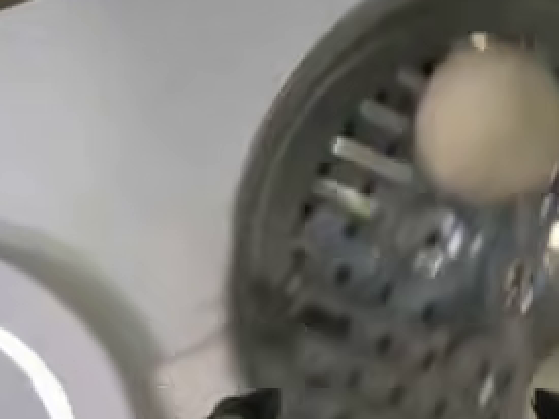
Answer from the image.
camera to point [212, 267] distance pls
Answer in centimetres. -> 49.5 centimetres.
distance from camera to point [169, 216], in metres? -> 0.497 metres.
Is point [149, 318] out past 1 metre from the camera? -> Nope.
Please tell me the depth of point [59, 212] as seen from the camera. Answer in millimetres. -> 499 millimetres.
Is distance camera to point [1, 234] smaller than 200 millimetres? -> Nope.
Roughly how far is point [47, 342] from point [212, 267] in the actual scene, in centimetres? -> 12.5 centimetres.
